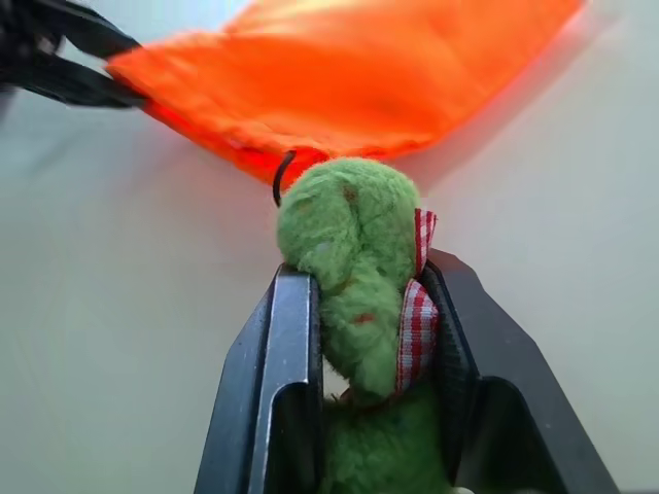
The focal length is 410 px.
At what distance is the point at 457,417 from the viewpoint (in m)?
0.06

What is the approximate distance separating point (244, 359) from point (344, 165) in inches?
1.66

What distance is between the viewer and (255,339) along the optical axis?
64 mm

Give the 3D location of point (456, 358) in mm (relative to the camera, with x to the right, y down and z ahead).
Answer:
(19, 17, 60)

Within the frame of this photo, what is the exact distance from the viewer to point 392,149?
168mm

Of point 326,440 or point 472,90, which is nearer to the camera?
point 326,440

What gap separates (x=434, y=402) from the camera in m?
0.07

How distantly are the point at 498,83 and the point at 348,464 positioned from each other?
178 millimetres

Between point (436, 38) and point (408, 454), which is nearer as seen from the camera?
point (408, 454)

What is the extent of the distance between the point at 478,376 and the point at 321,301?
29 millimetres

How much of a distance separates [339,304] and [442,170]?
0.12 metres

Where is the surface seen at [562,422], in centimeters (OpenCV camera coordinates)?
(3.1, 2.3, 5.3)

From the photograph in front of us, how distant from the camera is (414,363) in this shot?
0.07m

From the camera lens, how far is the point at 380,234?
0.252 ft

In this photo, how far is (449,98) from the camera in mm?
178

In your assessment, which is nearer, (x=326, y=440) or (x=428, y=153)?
(x=326, y=440)

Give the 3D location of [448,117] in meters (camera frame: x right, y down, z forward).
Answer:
(0.053, -0.056, 0.176)

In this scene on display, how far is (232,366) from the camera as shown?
0.06m

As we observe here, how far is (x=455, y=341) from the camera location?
6.2 cm

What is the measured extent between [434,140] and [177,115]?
11.5 centimetres
